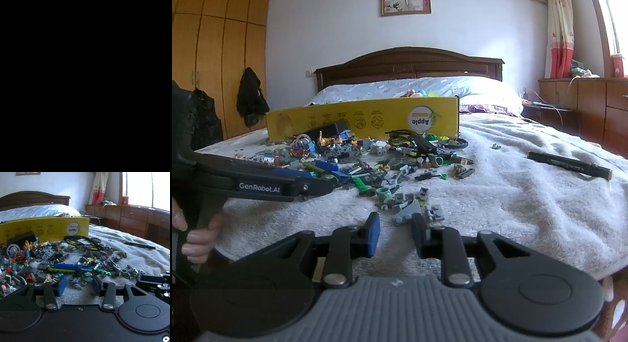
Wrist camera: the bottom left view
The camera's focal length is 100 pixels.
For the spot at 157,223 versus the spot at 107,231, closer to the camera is the spot at 107,231.
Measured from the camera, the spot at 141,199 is 150.7 cm away.
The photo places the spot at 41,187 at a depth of 157.0 cm.
